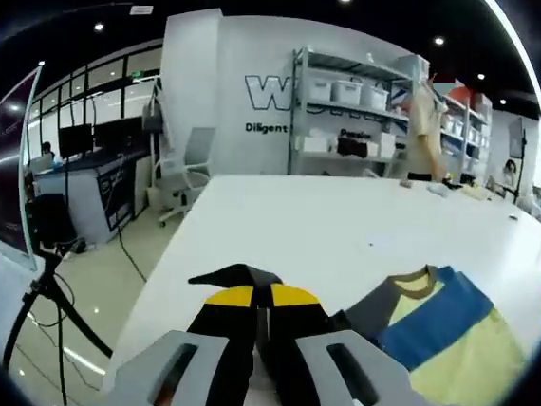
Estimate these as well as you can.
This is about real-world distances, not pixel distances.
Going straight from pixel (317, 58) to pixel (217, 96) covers 4.2 feet.
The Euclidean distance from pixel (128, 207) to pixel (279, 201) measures 6.2 feet.
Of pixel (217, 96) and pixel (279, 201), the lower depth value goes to pixel (279, 201).
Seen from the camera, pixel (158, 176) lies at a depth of 7.1 feet.
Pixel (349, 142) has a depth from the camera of 6.5 feet.
